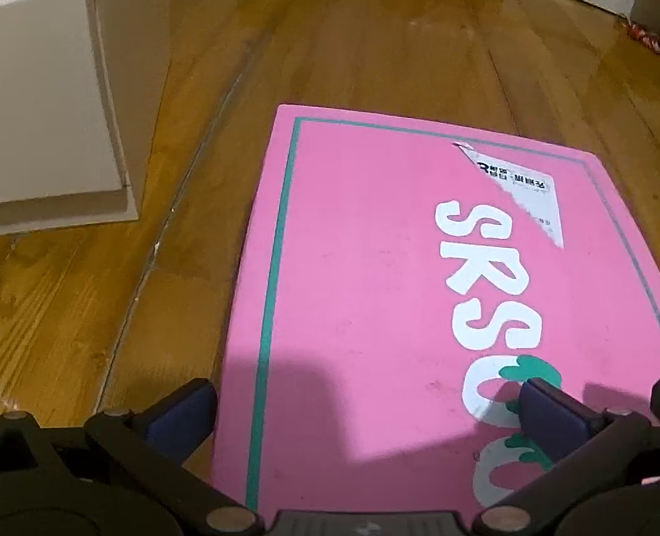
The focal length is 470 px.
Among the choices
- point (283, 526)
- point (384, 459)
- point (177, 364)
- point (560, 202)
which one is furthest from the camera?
point (177, 364)

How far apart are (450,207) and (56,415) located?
10.25 inches

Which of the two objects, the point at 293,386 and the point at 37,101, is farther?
the point at 37,101

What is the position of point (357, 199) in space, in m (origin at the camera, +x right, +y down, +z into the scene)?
(0.012, -0.030, 0.204)

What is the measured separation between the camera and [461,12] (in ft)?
2.485

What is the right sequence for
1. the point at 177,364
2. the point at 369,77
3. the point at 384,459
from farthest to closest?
the point at 369,77 → the point at 177,364 → the point at 384,459

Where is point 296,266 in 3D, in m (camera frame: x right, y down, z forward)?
(-0.013, -0.001, 0.178)

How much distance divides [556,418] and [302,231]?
0.119 m

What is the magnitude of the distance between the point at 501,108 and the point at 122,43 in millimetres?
439

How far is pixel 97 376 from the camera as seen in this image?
0.273 m

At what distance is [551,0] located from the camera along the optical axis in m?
0.984

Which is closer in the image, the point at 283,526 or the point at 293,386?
the point at 283,526

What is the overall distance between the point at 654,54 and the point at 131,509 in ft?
4.418

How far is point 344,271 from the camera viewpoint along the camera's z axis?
17.8cm

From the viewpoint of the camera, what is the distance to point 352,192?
0.676 feet

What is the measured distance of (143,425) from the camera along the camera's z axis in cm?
10.1

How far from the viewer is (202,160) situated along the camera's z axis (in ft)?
1.339

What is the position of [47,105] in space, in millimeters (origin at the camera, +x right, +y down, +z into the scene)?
(-177, -101, 243)

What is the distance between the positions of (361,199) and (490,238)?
0.192 feet

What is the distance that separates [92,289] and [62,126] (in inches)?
4.65

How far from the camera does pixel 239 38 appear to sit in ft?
1.873

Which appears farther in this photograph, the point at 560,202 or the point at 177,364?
the point at 177,364

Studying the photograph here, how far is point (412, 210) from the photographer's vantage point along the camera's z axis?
0.663 ft
